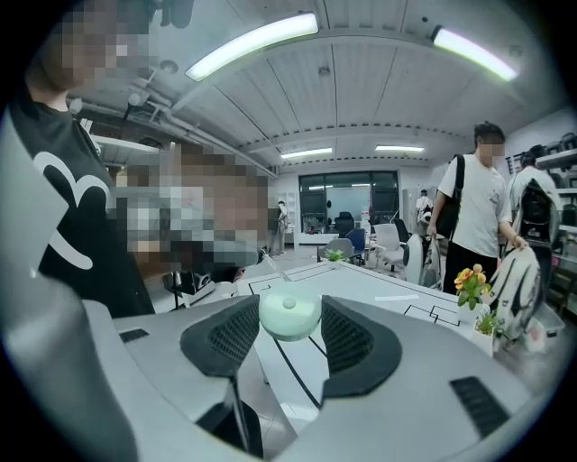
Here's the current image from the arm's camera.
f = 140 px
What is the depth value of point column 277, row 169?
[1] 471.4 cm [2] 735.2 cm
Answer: [1] 471.4 cm
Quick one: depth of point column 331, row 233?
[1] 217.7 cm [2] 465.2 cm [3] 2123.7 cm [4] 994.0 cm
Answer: [2] 465.2 cm
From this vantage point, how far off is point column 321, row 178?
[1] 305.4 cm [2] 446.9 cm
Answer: [2] 446.9 cm
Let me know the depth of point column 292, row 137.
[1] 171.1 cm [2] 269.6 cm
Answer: [2] 269.6 cm
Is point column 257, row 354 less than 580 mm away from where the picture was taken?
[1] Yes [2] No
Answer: [1] Yes
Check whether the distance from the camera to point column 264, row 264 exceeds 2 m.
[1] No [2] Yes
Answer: [2] Yes
